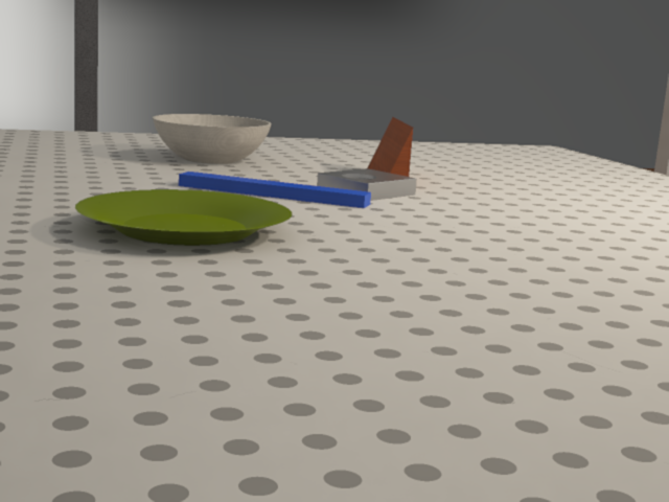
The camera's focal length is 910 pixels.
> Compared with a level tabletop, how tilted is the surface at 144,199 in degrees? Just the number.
22
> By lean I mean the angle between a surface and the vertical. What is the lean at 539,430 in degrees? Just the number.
90
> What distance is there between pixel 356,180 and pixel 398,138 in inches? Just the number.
5.5
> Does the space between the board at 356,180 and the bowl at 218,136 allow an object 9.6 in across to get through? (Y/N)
N
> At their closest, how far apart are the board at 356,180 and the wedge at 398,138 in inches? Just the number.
0.2
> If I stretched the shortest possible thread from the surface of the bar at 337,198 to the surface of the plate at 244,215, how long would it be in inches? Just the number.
4.0
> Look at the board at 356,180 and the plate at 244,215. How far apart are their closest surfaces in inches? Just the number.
6.4
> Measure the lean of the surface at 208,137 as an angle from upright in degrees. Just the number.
24
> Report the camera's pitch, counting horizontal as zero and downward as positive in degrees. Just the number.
13
